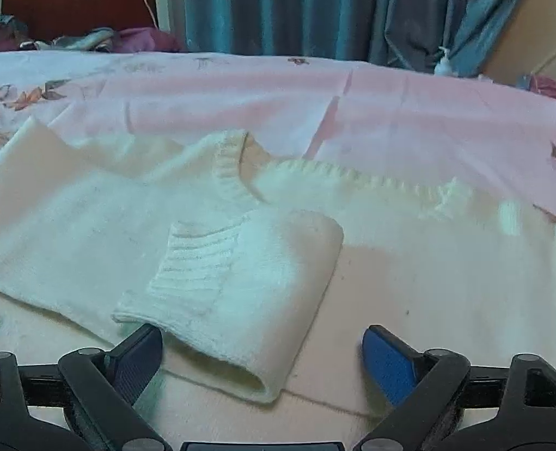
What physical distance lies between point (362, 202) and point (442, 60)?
119.0 cm

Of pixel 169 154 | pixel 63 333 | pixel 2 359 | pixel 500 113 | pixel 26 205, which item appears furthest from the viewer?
pixel 500 113

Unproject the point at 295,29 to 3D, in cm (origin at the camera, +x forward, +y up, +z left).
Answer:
(139.2, 73.0, -6.9)

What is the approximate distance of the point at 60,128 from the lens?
32.4 cm

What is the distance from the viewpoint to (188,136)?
1.007 feet

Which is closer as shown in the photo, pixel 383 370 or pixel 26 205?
pixel 383 370

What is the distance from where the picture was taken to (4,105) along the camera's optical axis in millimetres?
365

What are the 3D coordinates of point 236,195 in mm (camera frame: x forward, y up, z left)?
(249, 19, 26)

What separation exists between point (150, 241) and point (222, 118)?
16.1cm

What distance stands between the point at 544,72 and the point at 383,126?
1.356 metres

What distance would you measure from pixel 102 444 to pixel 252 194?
0.658 ft

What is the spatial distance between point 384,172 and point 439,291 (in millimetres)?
113

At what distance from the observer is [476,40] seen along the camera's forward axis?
3.903ft

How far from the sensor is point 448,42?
1260 mm

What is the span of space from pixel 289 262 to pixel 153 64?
36.8cm

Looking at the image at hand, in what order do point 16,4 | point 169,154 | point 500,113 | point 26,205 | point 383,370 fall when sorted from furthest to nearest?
point 16,4, point 500,113, point 169,154, point 26,205, point 383,370

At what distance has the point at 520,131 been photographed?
0.325 metres

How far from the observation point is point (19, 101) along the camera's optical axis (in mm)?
369

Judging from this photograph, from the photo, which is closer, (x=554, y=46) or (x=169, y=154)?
(x=169, y=154)

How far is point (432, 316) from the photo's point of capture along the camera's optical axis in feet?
0.572

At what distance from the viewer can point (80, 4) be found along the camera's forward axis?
4.874 feet

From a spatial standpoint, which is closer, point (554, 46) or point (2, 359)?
point (2, 359)

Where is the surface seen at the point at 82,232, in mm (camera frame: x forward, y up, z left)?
(214, -3, 112)
